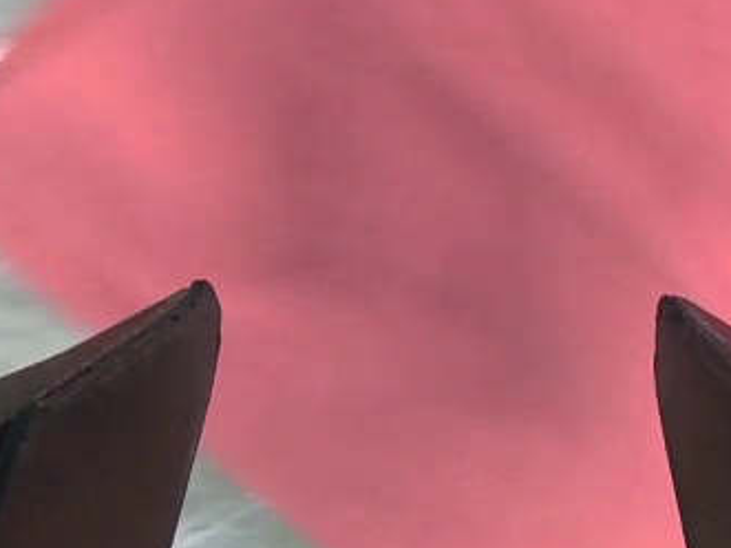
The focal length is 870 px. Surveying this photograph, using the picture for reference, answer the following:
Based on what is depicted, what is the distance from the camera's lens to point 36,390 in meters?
0.103

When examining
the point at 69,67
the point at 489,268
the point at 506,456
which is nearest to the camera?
the point at 69,67

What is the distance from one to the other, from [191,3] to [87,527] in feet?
0.445

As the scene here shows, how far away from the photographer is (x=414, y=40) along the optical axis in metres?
0.212

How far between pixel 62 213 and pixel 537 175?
12.1 cm

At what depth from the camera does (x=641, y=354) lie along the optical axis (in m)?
0.251

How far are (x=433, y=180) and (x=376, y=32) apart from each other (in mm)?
41

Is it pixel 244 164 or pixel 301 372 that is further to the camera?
pixel 301 372

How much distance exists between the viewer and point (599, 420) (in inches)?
10.16

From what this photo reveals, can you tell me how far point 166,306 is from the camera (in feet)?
0.456

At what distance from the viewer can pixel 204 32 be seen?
0.208 meters

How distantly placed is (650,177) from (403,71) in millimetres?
75

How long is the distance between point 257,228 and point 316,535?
9.7 cm

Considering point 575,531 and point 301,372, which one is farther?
point 575,531

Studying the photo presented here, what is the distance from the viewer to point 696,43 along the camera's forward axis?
218mm

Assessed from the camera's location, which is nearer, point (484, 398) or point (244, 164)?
point (244, 164)

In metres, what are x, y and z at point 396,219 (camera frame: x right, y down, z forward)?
(0.009, -0.014, 0.229)

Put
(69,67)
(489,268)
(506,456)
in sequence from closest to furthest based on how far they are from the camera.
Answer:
(69,67)
(489,268)
(506,456)

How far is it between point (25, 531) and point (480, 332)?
165 mm

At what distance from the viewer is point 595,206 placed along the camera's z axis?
232 millimetres

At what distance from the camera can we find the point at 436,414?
0.252m

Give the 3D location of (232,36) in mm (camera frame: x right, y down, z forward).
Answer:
(-32, -57, 209)

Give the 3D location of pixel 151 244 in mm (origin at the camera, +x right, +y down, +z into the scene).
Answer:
(-54, -8, 227)
